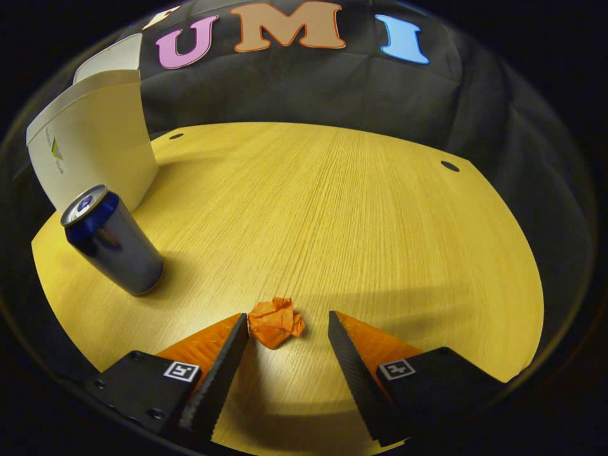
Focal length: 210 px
<question>What's the camera's distance to the pop can @ (113, 240)? Answer in a sentence.</question>
<answer>Relative to the camera, the pop can @ (113, 240) sits at a depth of 11.2 cm.</answer>
<question>What's the camera's distance to the spot at pixel (324, 303)? Answer in a sentence.</question>
<answer>Relative to the camera, the spot at pixel (324, 303) sits at a depth of 16.6 cm.</answer>
<question>What's the camera's distance to the spot at pixel (437, 235)? Answer in a sentence.</question>
<answer>Relative to the camera, the spot at pixel (437, 235) sits at a depth of 24.1 cm.</answer>
<question>What's the camera's distance to the wooden tabletop @ (366, 209)? Answer in a sentence.</question>
<answer>Relative to the camera, the wooden tabletop @ (366, 209) sits at a depth of 27.0 cm.</answer>
<question>What's the camera's distance to the crumpled paper @ (276, 322)? Answer in a sentence.</question>
<answer>Relative to the camera, the crumpled paper @ (276, 322) sits at a depth of 13.5 cm.</answer>
<question>What's the camera's distance to the spot at pixel (404, 157)? Answer in a sentence.</question>
<answer>Relative to the camera, the spot at pixel (404, 157) sits at a depth of 44.6 cm.</answer>
<question>Based on this photo, what's the distance between the wooden tabletop @ (366, 209) and the crumpled paper @ (276, 322)? Answer in a sentence.</question>
<answer>Going straight from the wooden tabletop @ (366, 209) to the crumpled paper @ (276, 322) covers 19.9 cm.</answer>
<question>Is the spot at pixel (215, 273) or is the spot at pixel (215, 232) the farther one from the camera? Answer in a sentence.</question>
<answer>For the spot at pixel (215, 273) versus the spot at pixel (215, 232), the deeper object is the spot at pixel (215, 232).</answer>
